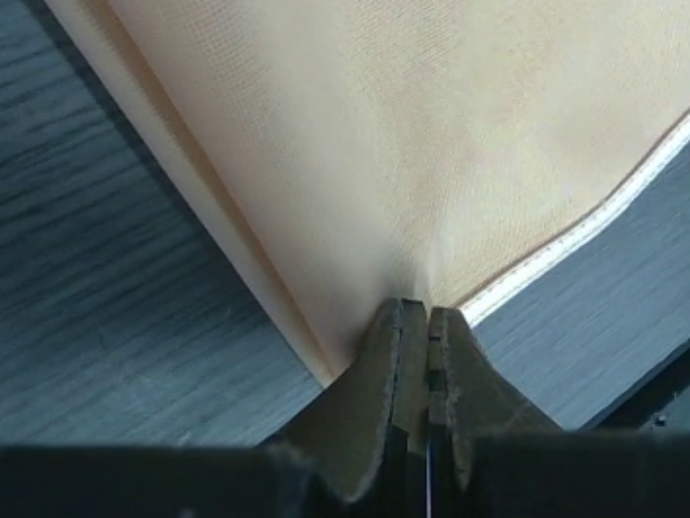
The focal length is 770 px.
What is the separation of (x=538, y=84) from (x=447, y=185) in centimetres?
2.6

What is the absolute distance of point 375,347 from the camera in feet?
0.381

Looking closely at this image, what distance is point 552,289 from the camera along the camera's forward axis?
190 mm

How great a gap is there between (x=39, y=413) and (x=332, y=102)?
6.2 centimetres

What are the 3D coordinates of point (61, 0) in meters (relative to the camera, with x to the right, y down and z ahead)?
(-0.030, -0.028, 0.085)

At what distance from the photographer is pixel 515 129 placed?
143 millimetres

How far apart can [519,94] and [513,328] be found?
2.77 inches

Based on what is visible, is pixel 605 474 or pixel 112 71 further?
pixel 112 71

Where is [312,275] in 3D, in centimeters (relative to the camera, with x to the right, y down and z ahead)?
(-0.5, 0.3, 13.1)

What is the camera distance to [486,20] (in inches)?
4.83

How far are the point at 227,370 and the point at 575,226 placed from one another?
0.085 meters

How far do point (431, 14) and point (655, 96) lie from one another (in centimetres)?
7.7

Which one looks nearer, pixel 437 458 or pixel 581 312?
pixel 437 458

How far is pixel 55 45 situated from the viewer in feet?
0.287

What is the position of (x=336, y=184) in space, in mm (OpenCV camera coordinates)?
(-1, -12, 122)

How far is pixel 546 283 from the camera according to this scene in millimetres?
186

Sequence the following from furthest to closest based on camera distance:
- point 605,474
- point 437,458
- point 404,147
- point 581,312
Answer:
1. point 581,312
2. point 404,147
3. point 437,458
4. point 605,474

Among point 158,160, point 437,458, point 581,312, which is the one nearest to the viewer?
point 437,458

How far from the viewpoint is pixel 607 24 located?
0.142 metres

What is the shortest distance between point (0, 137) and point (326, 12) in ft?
0.141

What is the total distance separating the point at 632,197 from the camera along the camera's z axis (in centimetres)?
17.8

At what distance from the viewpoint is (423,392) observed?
9.8 cm
